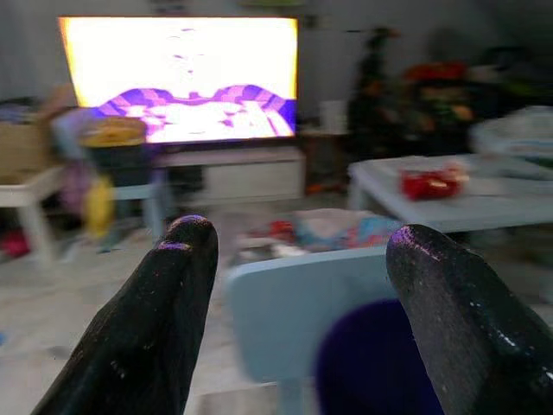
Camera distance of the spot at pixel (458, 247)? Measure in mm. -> 79 mm
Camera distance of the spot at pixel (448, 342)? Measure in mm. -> 70 mm
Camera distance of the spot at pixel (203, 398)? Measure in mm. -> 975 mm
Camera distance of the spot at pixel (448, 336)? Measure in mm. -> 70 mm
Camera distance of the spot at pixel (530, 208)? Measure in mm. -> 1031 mm
